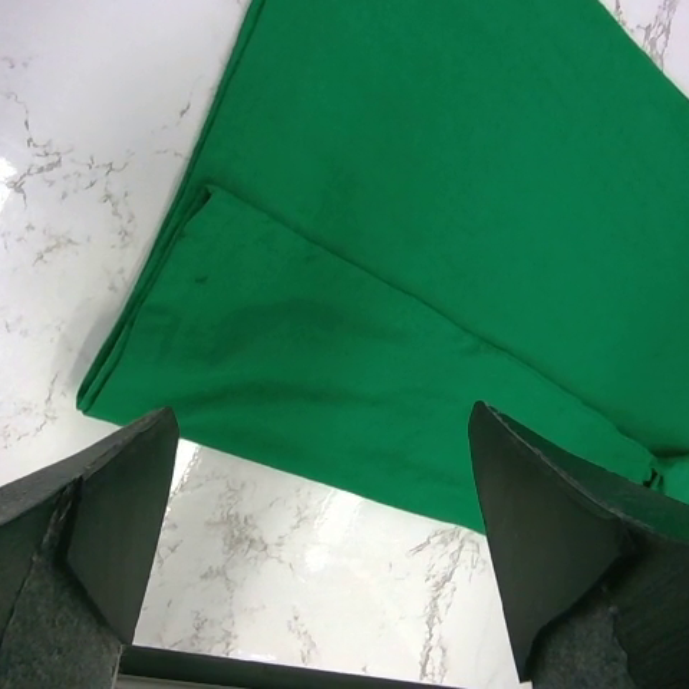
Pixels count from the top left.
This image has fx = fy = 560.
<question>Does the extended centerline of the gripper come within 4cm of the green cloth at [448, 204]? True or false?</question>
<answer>false</answer>
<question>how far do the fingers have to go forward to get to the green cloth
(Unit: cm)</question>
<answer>18.0cm</answer>
